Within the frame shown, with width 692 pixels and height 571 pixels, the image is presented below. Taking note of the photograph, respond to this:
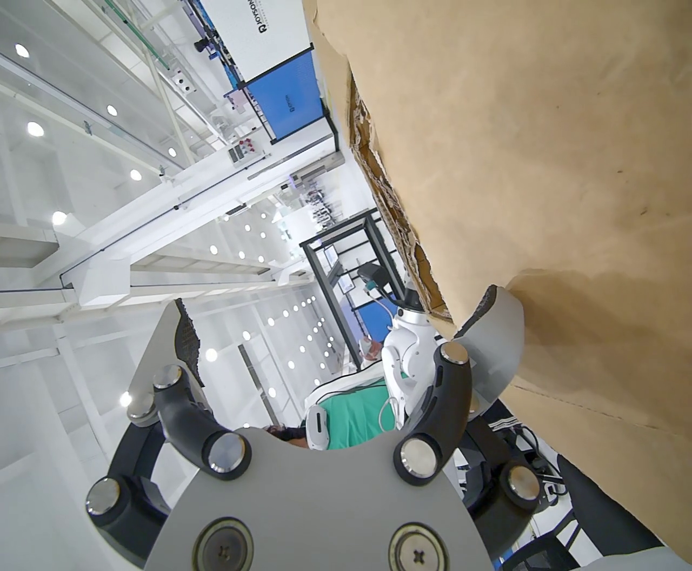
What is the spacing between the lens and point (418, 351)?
503 mm

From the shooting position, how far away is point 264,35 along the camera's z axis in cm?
266.9
